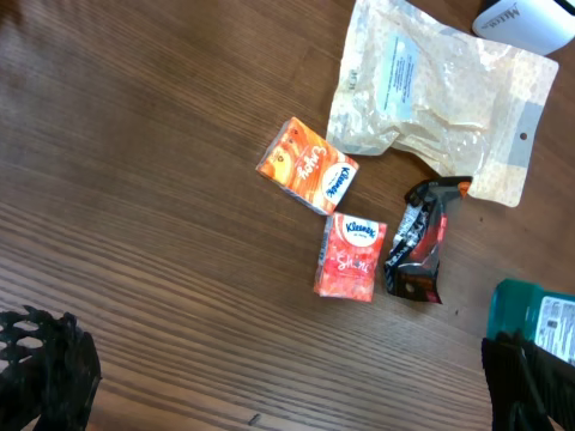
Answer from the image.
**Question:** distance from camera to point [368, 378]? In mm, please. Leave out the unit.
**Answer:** 389

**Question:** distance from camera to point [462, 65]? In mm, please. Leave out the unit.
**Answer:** 371

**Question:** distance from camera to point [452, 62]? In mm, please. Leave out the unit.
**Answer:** 369

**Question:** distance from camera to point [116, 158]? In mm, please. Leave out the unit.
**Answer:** 303

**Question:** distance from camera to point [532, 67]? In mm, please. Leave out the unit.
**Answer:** 387

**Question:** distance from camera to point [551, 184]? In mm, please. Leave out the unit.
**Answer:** 452

